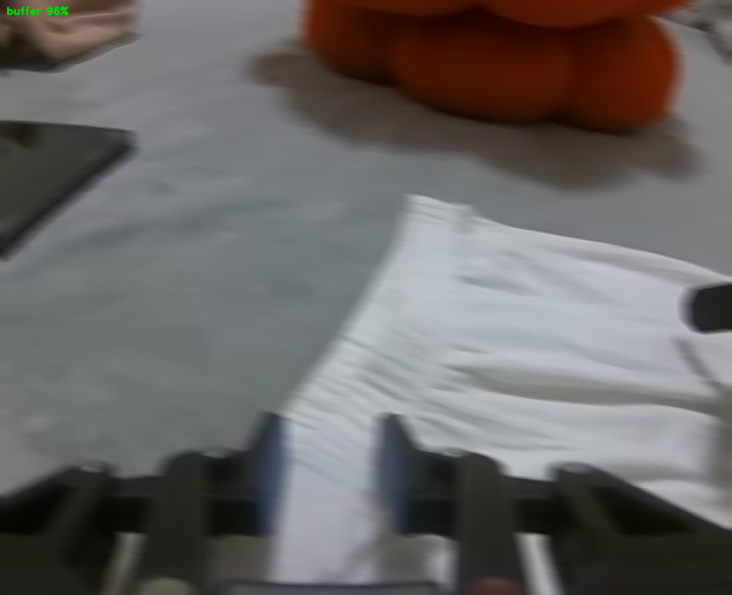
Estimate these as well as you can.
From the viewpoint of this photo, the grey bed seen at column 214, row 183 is 11.9 inches away.
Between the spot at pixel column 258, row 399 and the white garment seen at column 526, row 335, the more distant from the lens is the white garment seen at column 526, row 335.
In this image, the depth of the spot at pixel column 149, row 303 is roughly 8.7 inches.
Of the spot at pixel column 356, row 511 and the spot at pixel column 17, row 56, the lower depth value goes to the spot at pixel column 356, row 511.
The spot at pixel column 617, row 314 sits 9.4 inches from the camera.
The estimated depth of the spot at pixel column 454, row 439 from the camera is 7.1 inches.
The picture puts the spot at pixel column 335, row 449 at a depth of 6.7 inches.
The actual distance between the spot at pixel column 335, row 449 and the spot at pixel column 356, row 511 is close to 0.9 inches.
